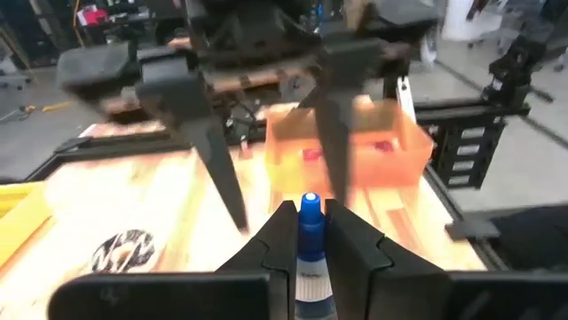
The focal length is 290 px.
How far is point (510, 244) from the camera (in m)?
0.367
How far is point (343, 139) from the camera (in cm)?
14.0
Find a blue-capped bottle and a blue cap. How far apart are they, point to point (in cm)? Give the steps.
Blue-capped bottle: pixel (314, 296), depth ≈ 10.0 cm
Blue cap: pixel (311, 221), depth ≈ 9.7 cm
Difference across the image ≈ 2.7 cm
Depth difference = 10.0 - 9.7 = 0.3 cm
Total distance = √(difference across the image² + depth difference²) = √(2.7² + 0.3²) = 2.7 cm
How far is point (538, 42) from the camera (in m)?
0.516
